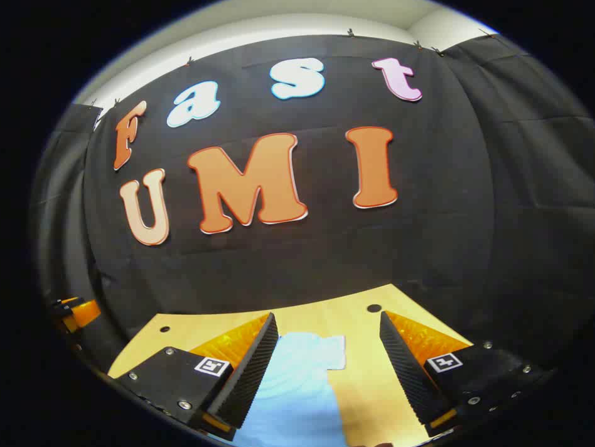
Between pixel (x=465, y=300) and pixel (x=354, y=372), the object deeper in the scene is pixel (x=465, y=300).
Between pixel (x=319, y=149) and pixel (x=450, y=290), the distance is 78.5 cm.
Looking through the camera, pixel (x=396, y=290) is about 65.6 cm away.
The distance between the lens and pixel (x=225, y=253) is 65.6 cm.
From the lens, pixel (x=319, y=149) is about 59.0 cm away.
